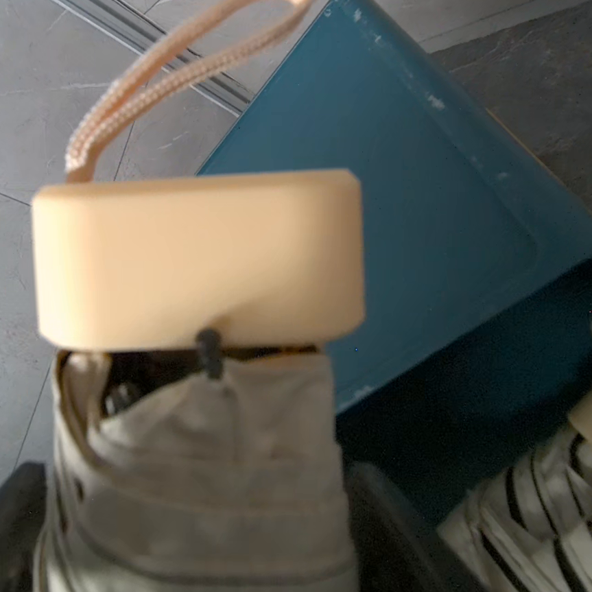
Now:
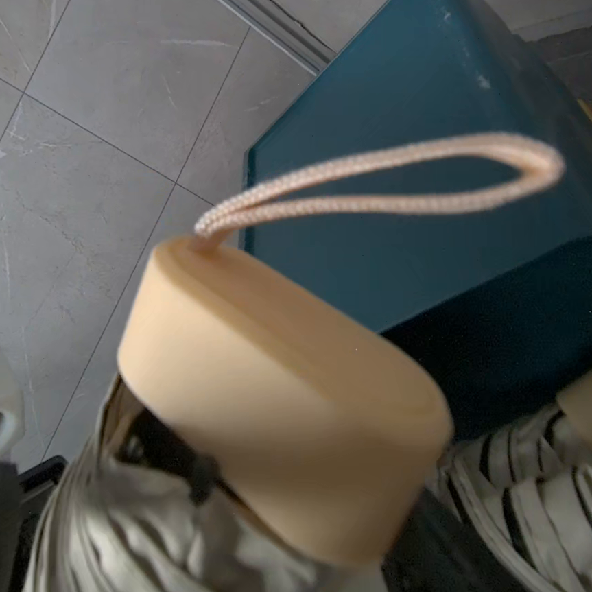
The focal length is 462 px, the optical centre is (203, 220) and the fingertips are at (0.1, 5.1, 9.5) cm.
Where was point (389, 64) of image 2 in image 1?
[325, 91]
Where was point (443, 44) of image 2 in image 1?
[381, 67]
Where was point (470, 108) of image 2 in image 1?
[429, 129]
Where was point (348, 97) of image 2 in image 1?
[285, 127]
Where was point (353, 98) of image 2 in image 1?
[292, 128]
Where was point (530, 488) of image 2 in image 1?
[584, 537]
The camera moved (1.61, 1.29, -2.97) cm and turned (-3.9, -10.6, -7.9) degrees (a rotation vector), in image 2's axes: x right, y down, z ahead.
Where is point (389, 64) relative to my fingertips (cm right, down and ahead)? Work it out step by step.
Match in image 1: (325, 91)
Lens distortion: small
With the camera's turn undone = (325, 91) rotated by (3.9, 10.6, 7.9) degrees = (447, 71)
Parallax in x = 447 - 389 = 58 px
Pixels from centre = 447 - 203 = 244 px
Depth = (focal length × move right - pixels from centre × move ahead) / parallax = (462 × 1.61 - 244 × (-2.97)) / 58 = (743.82 - (-724.68)) / 58 = 1468.5 / 58 = 25.3 cm
Right of the camera ≈ 10.3 cm
Down from the camera ≈ -8.0 cm
Offset = (right, down, depth) - fingertips = (10.3, -8.0, 25.3) - (0.1, 5.1, 9.5) = (10.2, -13.1, 15.8) cm
Is that point where the fingertips would close? no
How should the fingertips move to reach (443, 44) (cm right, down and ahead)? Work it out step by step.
Match in image 1: (381, 67)
Lens distortion: small
With the camera's turn undone = (381, 67) rotated by (3.9, 10.6, 7.9) degrees = (519, 49)
Parallax in x = 519 - 443 = 76 px
Pixels from centre = 519 - 203 = 316 px
Depth = (focal length × move right - pixels from centre × move ahead) / parallax = (462 × 1.61 - 316 × (-2.97)) / 76 = (743.82 - (-938.52)) / 76 = 1682.34 / 76 = 22.1 cm
Right of the camera ≈ 11.6 cm
Down from the camera ≈ -7.9 cm
Offset = (right, down, depth) - fingertips = (11.6, -7.9, 22.1) - (0.1, 5.1, 9.5) = (11.5, -13.0, 12.6) cm
Is that point where the fingertips would close? no
